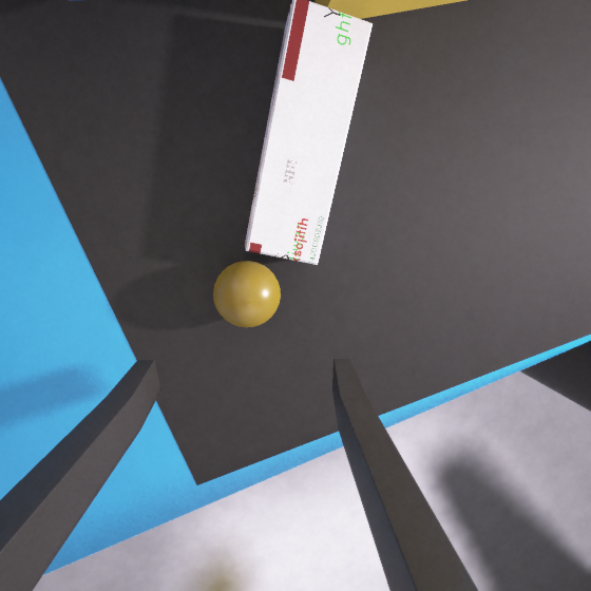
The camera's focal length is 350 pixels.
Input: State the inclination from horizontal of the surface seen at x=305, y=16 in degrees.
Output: Roughly 0 degrees.
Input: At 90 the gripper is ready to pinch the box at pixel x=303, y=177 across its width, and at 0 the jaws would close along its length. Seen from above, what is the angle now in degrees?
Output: Roughly 77 degrees.
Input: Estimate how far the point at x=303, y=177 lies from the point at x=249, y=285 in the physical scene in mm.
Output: Roughly 46 millimeters.
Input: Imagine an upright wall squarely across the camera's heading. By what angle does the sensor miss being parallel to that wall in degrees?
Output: Roughly 74 degrees.
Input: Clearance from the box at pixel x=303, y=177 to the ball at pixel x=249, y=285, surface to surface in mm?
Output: Roughly 5 millimeters.
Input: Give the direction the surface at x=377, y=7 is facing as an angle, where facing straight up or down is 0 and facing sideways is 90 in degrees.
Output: Roughly 90 degrees.
